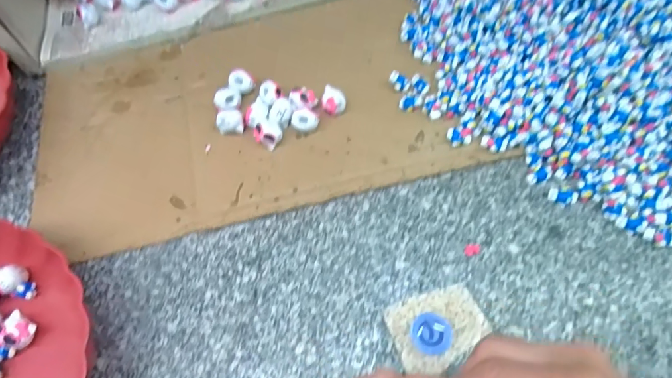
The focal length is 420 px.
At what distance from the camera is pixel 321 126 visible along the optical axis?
0.414 metres

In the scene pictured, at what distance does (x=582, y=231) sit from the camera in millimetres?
358

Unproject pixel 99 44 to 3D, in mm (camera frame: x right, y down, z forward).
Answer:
(-265, -162, 469)

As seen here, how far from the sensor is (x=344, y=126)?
0.412 metres

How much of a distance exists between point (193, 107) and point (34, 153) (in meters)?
0.164

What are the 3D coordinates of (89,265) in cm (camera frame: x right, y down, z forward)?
(-21.6, 6.7, 36.7)

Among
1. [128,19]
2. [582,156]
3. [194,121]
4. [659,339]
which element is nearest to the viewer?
[659,339]

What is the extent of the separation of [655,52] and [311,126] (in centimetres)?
33.2

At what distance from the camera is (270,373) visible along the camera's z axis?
1.061ft

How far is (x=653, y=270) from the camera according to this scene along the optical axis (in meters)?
0.342

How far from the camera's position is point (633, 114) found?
36.4 centimetres

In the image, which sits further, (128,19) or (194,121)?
(128,19)

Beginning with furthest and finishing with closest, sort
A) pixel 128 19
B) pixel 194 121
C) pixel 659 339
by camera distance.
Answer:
pixel 128 19 > pixel 194 121 > pixel 659 339

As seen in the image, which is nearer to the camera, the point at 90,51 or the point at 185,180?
the point at 185,180

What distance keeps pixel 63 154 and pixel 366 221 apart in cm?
30.7

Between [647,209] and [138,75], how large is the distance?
509mm

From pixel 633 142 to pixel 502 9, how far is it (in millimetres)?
181

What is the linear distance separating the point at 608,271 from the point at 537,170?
0.329 ft

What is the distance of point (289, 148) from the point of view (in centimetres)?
40.4

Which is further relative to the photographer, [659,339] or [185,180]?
[185,180]

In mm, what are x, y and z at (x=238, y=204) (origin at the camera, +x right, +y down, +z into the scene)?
(-89, 14, 380)

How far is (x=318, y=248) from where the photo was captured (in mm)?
366

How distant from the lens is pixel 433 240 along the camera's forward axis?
1.188 ft
